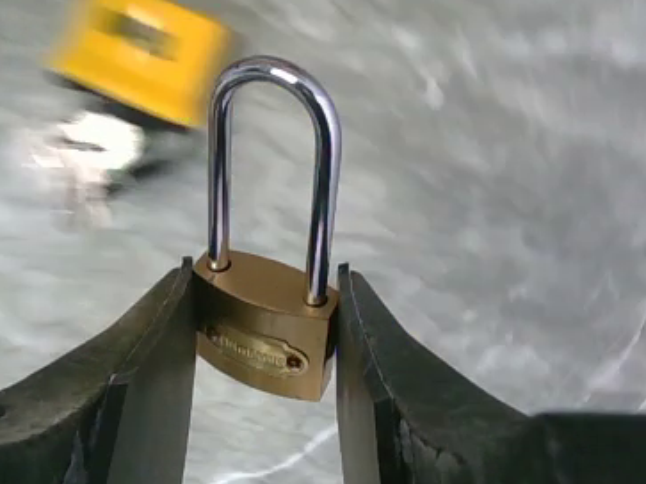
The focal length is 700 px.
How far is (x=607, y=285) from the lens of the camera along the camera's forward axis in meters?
0.252

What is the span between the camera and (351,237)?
0.818 ft

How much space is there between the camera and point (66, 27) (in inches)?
9.10

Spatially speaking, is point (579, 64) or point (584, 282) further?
point (584, 282)

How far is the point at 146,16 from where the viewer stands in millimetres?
205

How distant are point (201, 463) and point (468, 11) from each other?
19.9 centimetres

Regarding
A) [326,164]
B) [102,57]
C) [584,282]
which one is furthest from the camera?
[584,282]

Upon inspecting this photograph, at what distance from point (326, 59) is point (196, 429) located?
18.3 cm

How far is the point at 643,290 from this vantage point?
253mm

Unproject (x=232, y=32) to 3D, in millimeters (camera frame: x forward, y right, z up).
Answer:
(231, -31, 70)

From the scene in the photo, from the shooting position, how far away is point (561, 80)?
0.233 m

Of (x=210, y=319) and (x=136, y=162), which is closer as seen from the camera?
(x=210, y=319)

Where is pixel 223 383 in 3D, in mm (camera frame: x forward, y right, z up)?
(87, -12, -17)

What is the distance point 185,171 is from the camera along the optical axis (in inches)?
9.61

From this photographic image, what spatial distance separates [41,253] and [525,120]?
178 mm

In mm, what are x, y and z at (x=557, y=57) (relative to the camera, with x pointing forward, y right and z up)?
(231, 78, 61)

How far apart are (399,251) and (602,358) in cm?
8.4

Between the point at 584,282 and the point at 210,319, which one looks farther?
the point at 584,282

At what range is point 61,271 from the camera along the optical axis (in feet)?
0.836

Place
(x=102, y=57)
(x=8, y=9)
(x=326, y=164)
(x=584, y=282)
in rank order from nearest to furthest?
(x=326, y=164) < (x=102, y=57) < (x=8, y=9) < (x=584, y=282)

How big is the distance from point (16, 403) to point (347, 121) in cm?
17.8

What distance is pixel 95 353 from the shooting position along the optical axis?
96mm

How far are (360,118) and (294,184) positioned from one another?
0.032 meters
